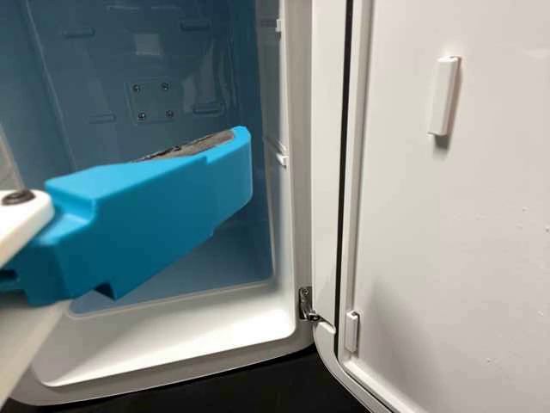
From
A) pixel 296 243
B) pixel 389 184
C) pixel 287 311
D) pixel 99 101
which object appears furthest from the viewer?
pixel 99 101

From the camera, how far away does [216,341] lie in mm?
336

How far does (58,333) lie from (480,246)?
0.346 meters

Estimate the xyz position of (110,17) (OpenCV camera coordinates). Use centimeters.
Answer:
(-16.2, -19.0, 38.0)

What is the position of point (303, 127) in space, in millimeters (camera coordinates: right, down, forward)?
(22, -54, 254)

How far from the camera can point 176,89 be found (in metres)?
0.422

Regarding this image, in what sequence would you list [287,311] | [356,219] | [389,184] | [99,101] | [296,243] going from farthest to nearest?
[99,101]
[287,311]
[296,243]
[356,219]
[389,184]

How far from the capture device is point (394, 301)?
0.243m

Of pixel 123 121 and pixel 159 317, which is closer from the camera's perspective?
pixel 159 317

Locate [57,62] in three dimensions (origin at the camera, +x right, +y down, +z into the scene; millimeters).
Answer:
(-218, -147, 384)

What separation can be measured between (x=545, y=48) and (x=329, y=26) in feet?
0.354

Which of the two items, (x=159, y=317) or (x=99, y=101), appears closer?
(x=159, y=317)

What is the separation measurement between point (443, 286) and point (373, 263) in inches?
1.88

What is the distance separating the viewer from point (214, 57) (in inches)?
16.37

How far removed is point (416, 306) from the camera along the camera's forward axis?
0.229 m

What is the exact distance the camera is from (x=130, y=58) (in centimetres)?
39.9

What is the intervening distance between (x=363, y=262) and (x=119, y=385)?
0.752ft

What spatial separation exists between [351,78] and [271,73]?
82mm

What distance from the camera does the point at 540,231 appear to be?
0.528 ft

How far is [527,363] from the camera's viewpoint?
185 millimetres

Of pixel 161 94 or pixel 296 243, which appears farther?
pixel 161 94

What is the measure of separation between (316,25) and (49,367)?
326 mm

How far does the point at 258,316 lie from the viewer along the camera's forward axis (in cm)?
36.0
